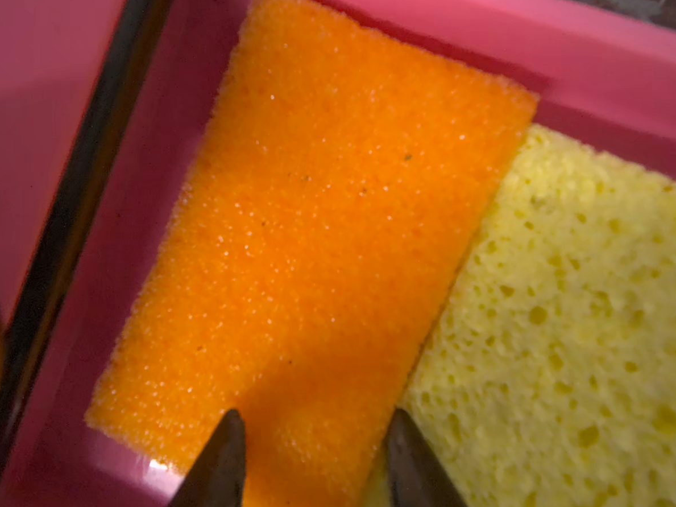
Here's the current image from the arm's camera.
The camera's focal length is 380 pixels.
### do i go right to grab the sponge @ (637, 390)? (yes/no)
yes

